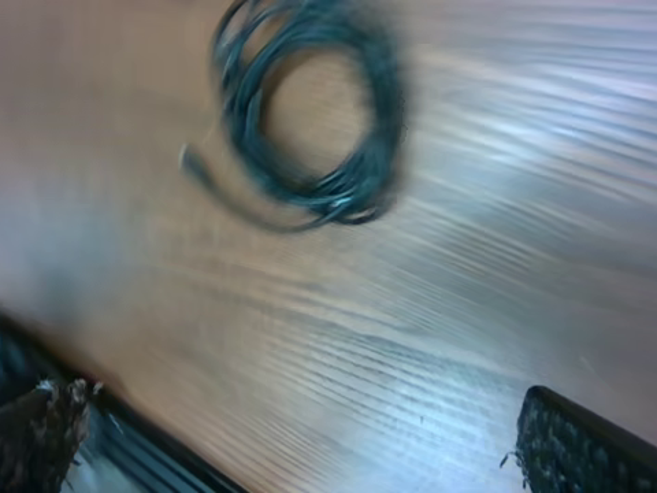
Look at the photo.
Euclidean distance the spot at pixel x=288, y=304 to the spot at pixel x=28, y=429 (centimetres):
26
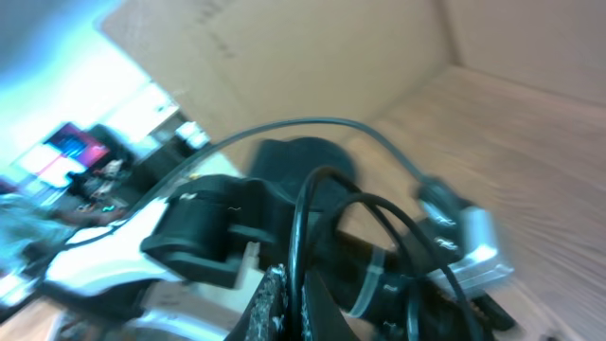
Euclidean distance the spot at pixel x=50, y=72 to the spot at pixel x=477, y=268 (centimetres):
379
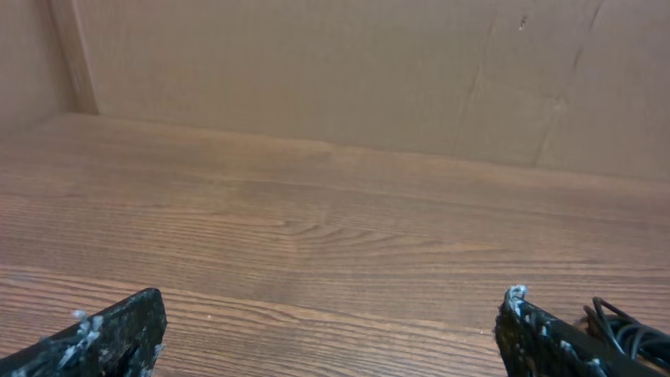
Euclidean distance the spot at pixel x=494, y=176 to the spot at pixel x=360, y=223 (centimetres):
28
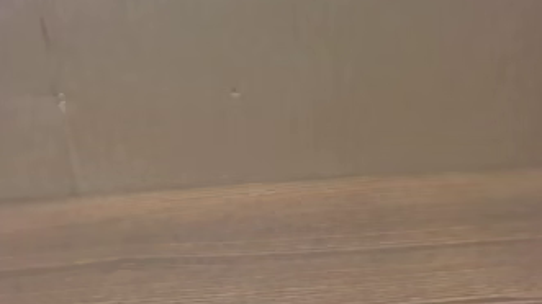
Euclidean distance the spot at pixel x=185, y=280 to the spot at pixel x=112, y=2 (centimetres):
30
